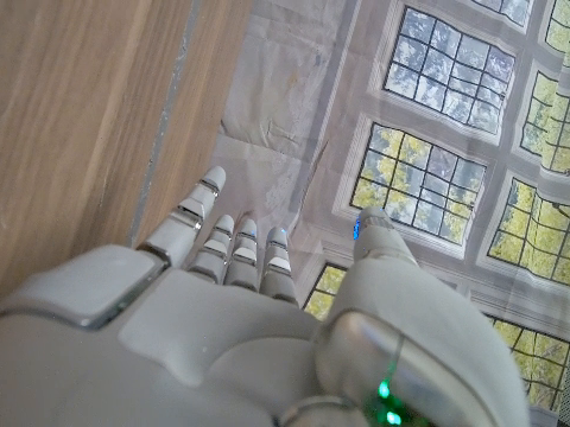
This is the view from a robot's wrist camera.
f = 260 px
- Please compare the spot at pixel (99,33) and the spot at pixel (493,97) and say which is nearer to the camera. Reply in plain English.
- The spot at pixel (99,33) is closer.
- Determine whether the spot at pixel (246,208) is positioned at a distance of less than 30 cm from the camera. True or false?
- False.
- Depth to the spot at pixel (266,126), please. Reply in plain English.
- I'd estimate 52.8 cm.
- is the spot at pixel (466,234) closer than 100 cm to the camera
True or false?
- True.
